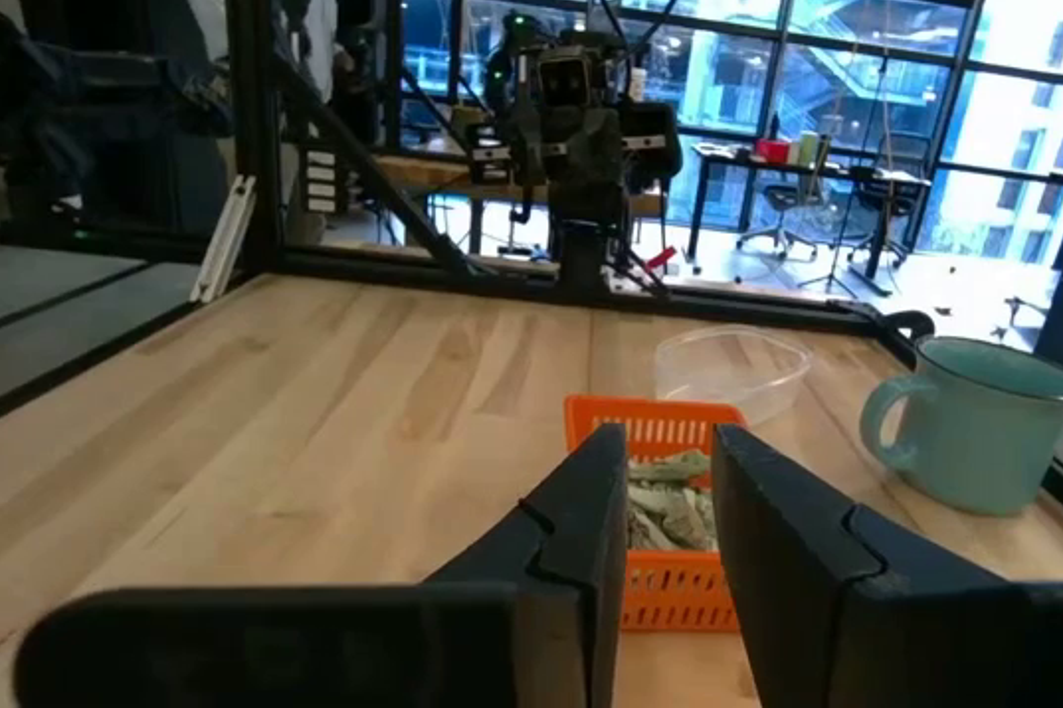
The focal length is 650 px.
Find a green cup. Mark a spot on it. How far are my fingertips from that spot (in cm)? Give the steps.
Where the fingertips would meet: pixel (683, 458), depth ~ 10.9 cm
Green cup: pixel (992, 398), depth ~ 40.8 cm
Forward = object depth - fingertip depth = 40.8 - 10.9 = 29.9 cm
Right of the fingertips ~ 22.6 cm
Down from the fingertips ~ 1.4 cm
Total distance = sqrt(forward**2 + right**2 + down**2) = sqrt(29.9**2 + 22.6**2 + 1.4**2) = 37.5 cm
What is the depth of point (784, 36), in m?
4.054
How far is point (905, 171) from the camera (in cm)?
428.6
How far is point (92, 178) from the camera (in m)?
0.725
